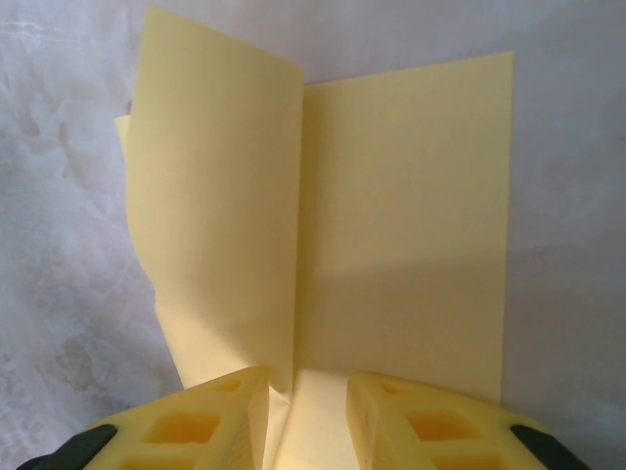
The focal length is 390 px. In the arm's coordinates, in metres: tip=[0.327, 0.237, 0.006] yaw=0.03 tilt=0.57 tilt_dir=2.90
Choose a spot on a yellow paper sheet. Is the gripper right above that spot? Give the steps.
Yellow paper sheet: pixel (211, 146)
Going straight down, the gripper lands at: (321, 379)
Offset right in the picture ≈ -0.025 m
Offset up in the picture ≈ 0.056 m
Picture right, in the arm's axes = (cos(yaw), sin(yaw)) = (cos(0.03), sin(0.03)) = (1.000, 0.030)
Picture up, in the arm's axes = (-sin(yaw), cos(yaw)) = (-0.030, 1.000)
Move = offset right · picture right + offset up · picture up = -0.025 · (1.000, 0.030) + 0.056 · (-0.030, 1.000) = (-0.027, 0.055) m
Target = tip + move = (0.327, 0.237) + (-0.027, 0.055) = (0.300, 0.292) m
Length of the move = √((-0.027)² + 0.055²) = 0.061 m
Lined up (within 0.02 m)? 0.061 ≥ 0.02, so no
